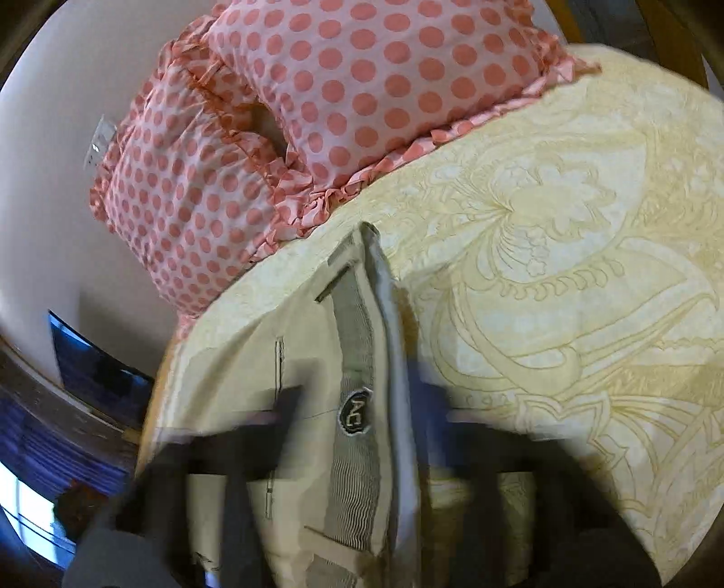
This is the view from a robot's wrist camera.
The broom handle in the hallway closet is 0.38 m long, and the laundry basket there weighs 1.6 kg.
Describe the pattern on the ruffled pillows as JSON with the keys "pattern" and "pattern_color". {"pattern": "polka dots", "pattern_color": "coral pink"}
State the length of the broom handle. 0.38 m
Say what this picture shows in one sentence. A beige garment with a darker stripe and an oval patch lies on a bed with a pale yellow patterned cover and ruffled pink polka-dot pillows, with blurred dark gripper parts in the foreground.
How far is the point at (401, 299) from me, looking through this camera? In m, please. About 0.189m.
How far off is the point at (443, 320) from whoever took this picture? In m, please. 0.157m.
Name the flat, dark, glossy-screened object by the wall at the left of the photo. a flat-screen TV or monitor
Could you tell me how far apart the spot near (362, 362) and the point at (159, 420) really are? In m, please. Straight line: 0.583m.
